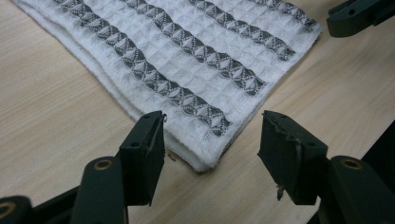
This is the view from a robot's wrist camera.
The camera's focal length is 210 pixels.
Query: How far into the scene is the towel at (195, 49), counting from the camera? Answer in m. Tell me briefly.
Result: 0.143 metres from the camera.
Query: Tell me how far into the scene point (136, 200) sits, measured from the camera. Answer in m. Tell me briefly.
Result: Depth: 0.069 metres.
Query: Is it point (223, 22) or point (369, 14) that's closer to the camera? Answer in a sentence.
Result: Point (369, 14) is closer to the camera.
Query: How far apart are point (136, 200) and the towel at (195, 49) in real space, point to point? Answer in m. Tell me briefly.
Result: 0.106 metres or so.
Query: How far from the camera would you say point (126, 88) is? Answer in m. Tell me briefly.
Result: Roughly 0.127 metres.
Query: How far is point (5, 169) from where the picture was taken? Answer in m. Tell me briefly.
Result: Depth: 0.105 metres.
